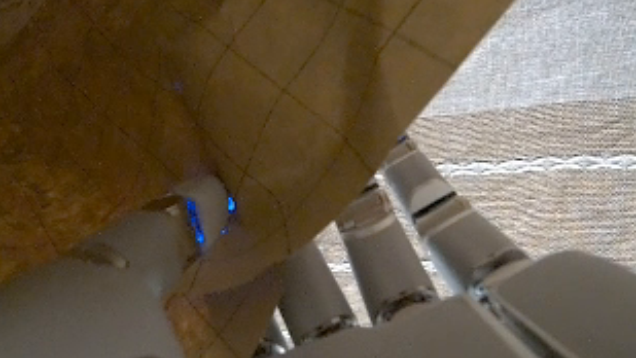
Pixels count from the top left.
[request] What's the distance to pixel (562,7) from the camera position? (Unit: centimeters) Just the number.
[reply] 42.2
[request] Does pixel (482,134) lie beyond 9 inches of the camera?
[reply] Yes
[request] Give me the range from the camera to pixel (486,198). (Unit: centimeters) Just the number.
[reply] 49.1
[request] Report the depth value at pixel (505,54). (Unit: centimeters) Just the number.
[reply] 44.6
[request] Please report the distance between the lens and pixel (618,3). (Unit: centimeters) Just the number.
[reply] 40.9
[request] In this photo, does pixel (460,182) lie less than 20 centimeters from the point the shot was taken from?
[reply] No
